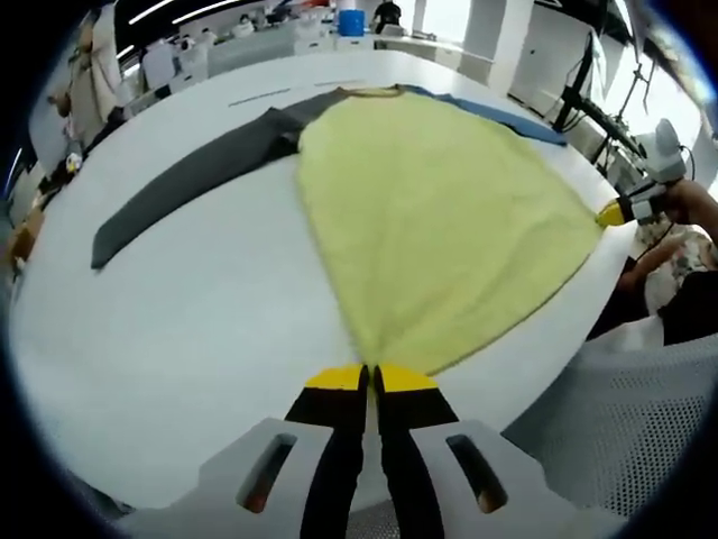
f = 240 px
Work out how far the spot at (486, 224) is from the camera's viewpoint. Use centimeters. Approximately 18.7 cm
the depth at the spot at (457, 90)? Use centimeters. Approximately 44.2 cm
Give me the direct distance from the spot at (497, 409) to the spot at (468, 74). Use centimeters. Approximately 457.8 cm
